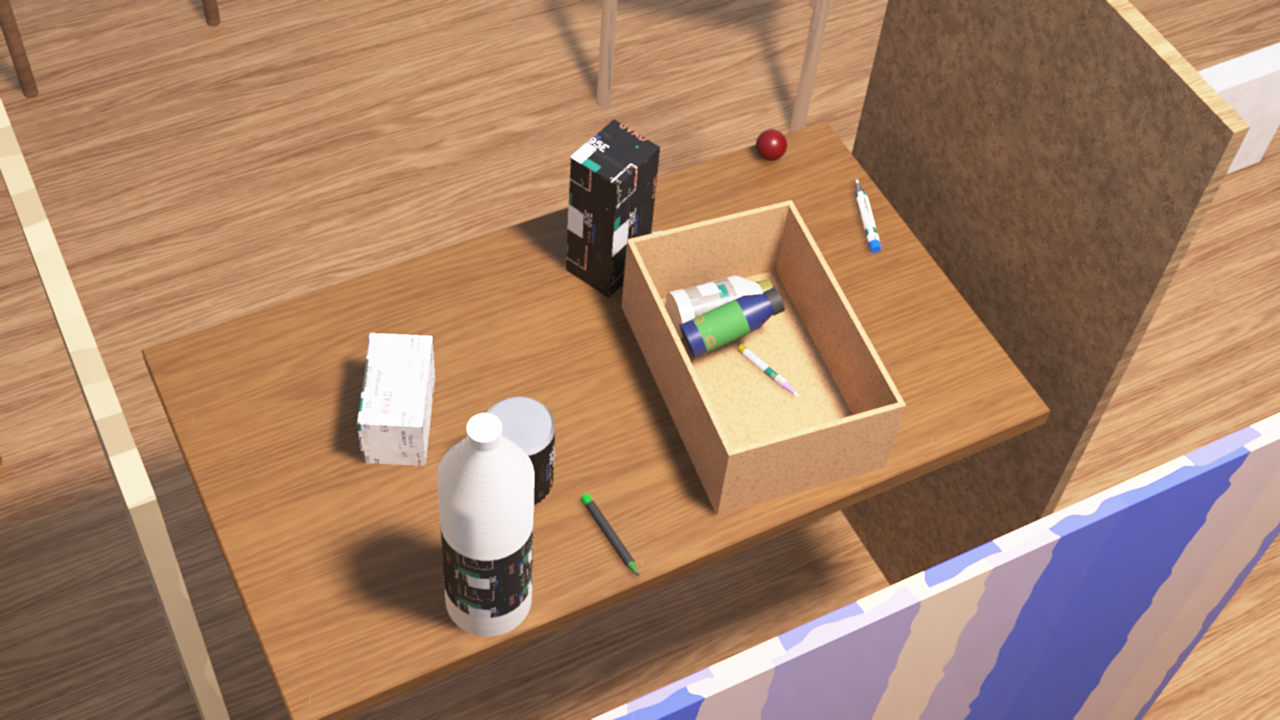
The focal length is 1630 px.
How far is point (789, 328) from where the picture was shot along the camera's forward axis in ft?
6.24

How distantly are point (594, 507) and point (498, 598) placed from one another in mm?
187

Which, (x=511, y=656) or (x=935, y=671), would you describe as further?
(x=511, y=656)

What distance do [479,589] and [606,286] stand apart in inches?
18.41

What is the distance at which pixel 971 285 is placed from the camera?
2.05 meters

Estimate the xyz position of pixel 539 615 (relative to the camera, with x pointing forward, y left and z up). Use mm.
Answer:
(1663, 102, -260)

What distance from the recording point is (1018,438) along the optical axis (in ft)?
6.80

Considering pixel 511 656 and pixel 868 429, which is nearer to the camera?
pixel 868 429

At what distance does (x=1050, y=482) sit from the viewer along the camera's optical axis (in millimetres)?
2038

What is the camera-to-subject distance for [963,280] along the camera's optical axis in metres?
2.06

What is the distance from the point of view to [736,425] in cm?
181.5

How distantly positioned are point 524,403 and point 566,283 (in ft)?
0.91

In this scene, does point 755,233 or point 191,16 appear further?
point 191,16

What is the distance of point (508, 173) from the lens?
10.025 feet

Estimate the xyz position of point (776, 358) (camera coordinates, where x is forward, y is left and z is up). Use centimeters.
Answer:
(187.4, -15.7, 0.2)

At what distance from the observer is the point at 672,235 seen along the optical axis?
5.990 feet

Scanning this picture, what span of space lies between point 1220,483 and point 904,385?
535 mm
